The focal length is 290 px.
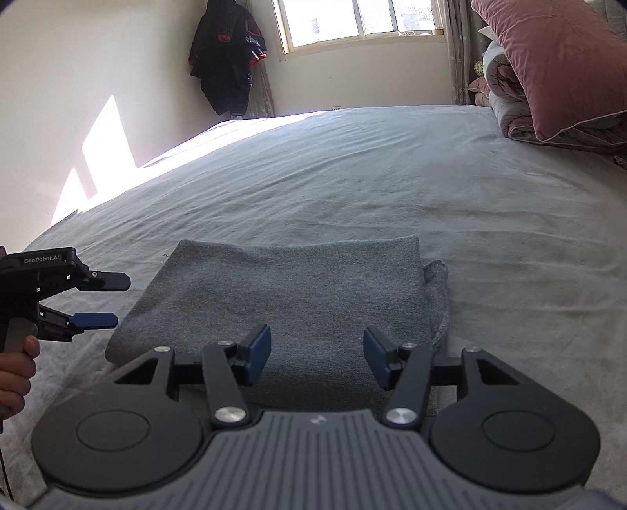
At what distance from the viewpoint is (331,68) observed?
205.6 centimetres

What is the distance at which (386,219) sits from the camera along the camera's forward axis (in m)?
0.367

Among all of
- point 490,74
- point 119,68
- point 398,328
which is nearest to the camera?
point 398,328

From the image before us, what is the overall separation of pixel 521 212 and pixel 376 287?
0.267 meters

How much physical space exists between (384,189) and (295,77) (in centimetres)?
233.1

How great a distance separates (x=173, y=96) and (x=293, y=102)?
3.496ft

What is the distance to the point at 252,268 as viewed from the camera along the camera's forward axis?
10.20 inches

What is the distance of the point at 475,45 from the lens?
1420 millimetres

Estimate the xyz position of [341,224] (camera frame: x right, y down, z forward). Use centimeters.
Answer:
(3.2, -4.6, 37.6)

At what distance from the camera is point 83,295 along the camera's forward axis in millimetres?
348

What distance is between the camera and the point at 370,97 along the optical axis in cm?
208.8

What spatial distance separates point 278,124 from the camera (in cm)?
121.6

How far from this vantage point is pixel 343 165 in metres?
0.562

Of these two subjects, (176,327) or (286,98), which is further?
(286,98)

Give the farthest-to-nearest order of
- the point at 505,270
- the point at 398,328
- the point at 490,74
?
1. the point at 490,74
2. the point at 505,270
3. the point at 398,328

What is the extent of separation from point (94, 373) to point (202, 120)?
2.460m

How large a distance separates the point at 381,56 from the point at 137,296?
2.385 metres

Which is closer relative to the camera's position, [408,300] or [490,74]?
[408,300]

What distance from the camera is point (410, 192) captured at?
16.30 inches

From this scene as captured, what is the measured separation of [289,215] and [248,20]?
8.034 ft

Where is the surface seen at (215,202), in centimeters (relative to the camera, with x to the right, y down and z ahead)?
(-19.4, -11.1, 52.7)

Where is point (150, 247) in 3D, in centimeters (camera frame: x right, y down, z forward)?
(-27.9, -2.3, 43.1)

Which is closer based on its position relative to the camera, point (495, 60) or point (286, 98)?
point (495, 60)
